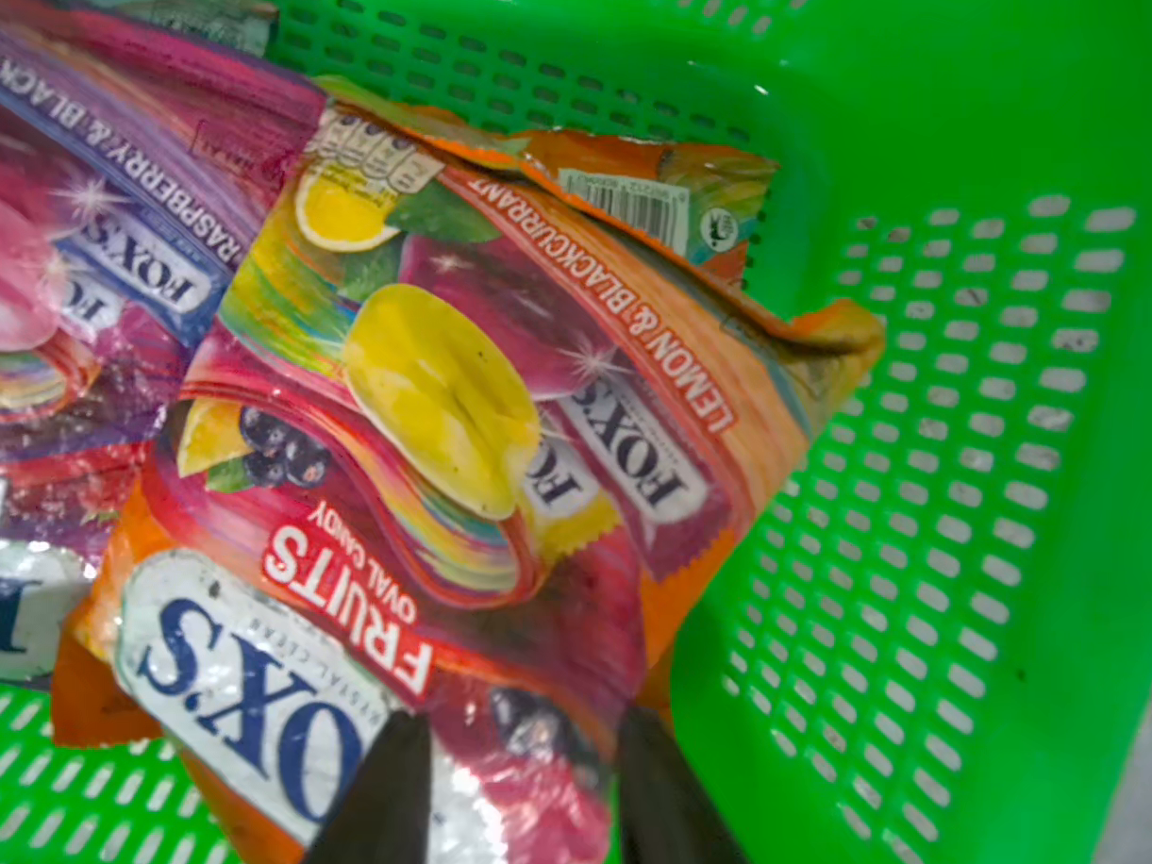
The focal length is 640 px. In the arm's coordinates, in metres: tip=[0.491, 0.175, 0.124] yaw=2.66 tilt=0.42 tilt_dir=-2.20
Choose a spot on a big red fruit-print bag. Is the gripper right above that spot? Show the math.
Big red fruit-print bag: pixel (491, 431)
Spot straight below the gripper: (527, 717)
Offset right in the image ~ -0.006 m
Offset up in the image ~ 0.041 m
Image right, in the arm's axes = (cos(yaw), sin(yaw)) = (cos(2.66), sin(2.66)) = (-0.886, 0.463)
Image up, in the arm's axes = (-sin(yaw), cos(yaw)) = (-0.463, -0.886)
Move = offset right * image right + offset up * image up = -0.006 * (-0.886, 0.463) + 0.041 * (-0.463, -0.886) = (-0.014, -0.039) m
New position = tip + move = (0.491, 0.175) + (-0.014, -0.039) = (0.477, 0.136) m
Distance to move = sqrt((-0.014)**2 + (-0.039)**2) = 0.041 m
Lined up (within 0.02 m)? 0.041 >= 0.02, so no
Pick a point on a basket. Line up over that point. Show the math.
Basket: pixel (1012, 22)
Spot straight below the gripper: (527, 717)
Offset right in the image ~ 0.100 m
Offset up in the image ~ 0.118 m
Image right, in the arm's axes = (cos(yaw), sin(yaw)) = (cos(2.66), sin(2.66)) = (-0.886, 0.463)
Image up, in the arm's axes = (-sin(yaw), cos(yaw)) = (-0.463, -0.886)
Move = offset right * image right + offset up * image up = 0.100 * (-0.886, 0.463) + 0.118 * (-0.463, -0.886) = (-0.143, -0.058) m
New position = tip + move = (0.491, 0.175) + (-0.143, -0.058) = (0.348, 0.117) m
Distance to move = sqrt((-0.143)**2 + (-0.058)**2) = 0.154 m
Already lined up (within 0.02 m)? 0.154 >= 0.02, so no
